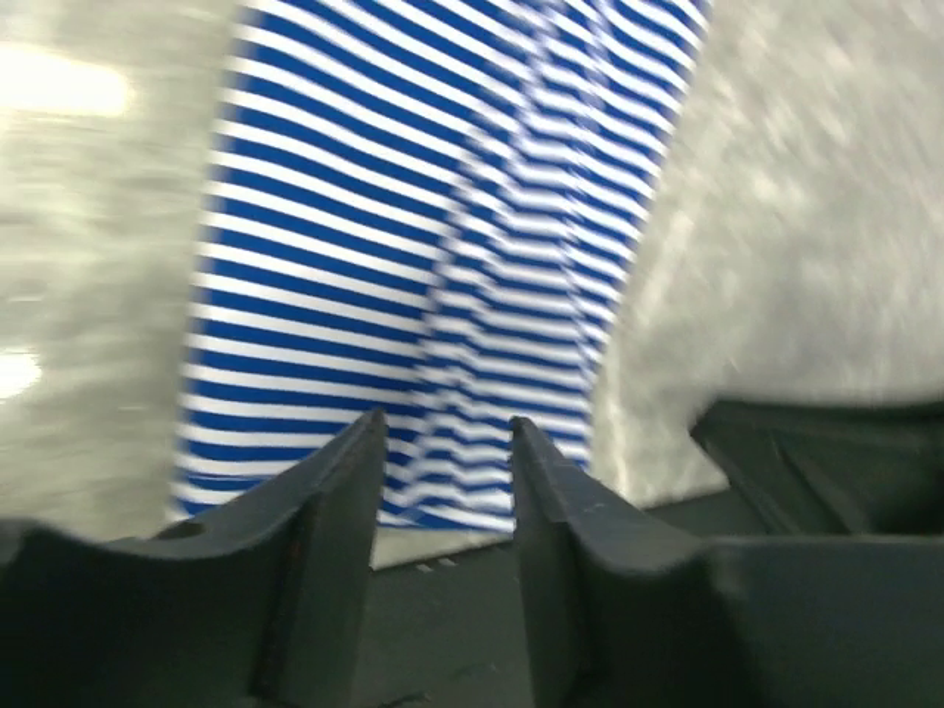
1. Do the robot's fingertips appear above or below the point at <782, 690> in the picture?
above
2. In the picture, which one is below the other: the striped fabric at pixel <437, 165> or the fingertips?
the fingertips
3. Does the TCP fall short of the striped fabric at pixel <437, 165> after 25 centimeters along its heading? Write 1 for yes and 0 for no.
0
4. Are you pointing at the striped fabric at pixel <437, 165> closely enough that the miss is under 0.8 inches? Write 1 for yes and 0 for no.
1
